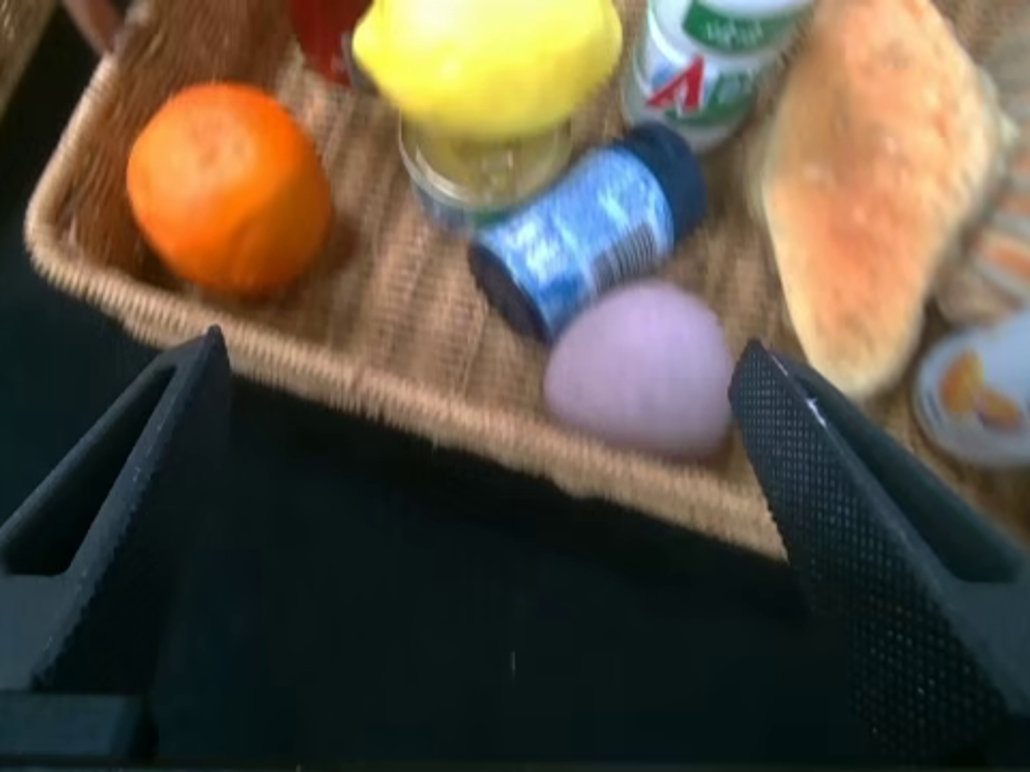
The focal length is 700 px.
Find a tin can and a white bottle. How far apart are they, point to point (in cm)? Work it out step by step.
Tin can: pixel (473, 179), depth ≈ 25.9 cm
White bottle: pixel (713, 41), depth ≈ 22.6 cm
Gap across the image ≈ 8.4 cm
Depth gap = 25.9 - 22.6 = 3.3 cm
Straight-line distance = sqrt(gap across the image^2 + depth gap^2) = sqrt(8.4^2 + 3.3^2) = 9.0 cm
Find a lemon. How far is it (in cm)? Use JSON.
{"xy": [488, 67], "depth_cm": 20.6}
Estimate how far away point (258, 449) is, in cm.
28.9
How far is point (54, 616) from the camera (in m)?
0.070
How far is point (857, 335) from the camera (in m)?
0.245
